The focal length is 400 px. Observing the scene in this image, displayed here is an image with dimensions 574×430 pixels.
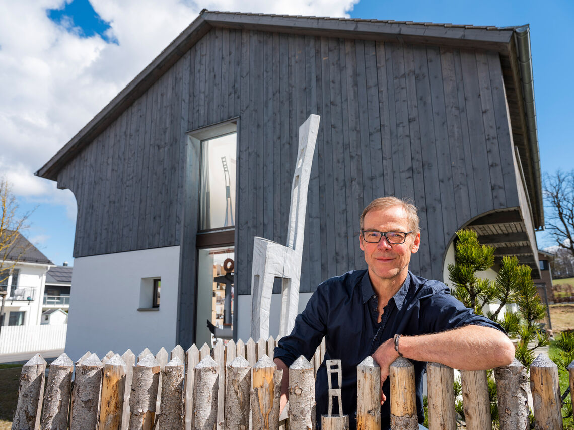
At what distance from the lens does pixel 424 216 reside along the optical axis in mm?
6234

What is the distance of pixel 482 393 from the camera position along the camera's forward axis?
5.28ft

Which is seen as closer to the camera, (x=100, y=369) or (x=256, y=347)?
(x=100, y=369)

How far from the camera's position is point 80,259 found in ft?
36.3

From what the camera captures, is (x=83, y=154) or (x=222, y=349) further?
(x=83, y=154)

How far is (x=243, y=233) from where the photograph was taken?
324 inches

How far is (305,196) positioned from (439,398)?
11.8ft

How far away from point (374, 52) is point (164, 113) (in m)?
5.78

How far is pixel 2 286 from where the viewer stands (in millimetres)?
30281

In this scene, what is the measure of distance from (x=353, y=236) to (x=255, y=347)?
335cm

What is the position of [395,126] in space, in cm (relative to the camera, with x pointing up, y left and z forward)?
(152, -185, 679)

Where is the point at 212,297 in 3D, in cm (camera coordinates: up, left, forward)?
(-206, 184, 980)

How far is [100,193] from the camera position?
11.1m

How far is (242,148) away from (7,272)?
29.8 m

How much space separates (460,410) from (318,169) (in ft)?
16.0

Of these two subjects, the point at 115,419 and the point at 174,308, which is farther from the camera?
the point at 174,308

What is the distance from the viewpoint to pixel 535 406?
1.59 metres

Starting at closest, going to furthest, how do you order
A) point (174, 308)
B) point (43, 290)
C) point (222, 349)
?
point (222, 349) < point (174, 308) < point (43, 290)

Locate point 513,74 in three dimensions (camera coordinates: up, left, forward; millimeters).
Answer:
(2266, -3645, 6367)

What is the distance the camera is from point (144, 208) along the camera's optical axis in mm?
10070

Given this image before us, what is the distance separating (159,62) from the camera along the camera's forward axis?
10336 millimetres

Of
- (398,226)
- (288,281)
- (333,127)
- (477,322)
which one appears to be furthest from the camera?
(333,127)

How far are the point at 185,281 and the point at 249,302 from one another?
1.95 metres
